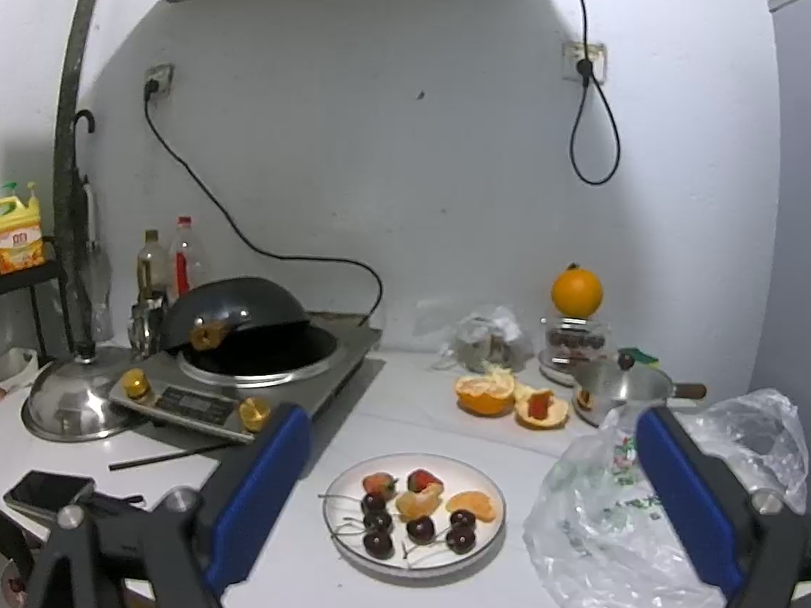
### Sweeping across the picture rightward, which of the strawberry at pixel x=420, y=478 or the whole orange at pixel x=579, y=293 gets touched last?
the whole orange

### If the strawberry at pixel x=420, y=478 slid steadily rightward across the picture while the whole orange at pixel x=579, y=293 stayed put, would their side-to-side gap shrink at first?
yes

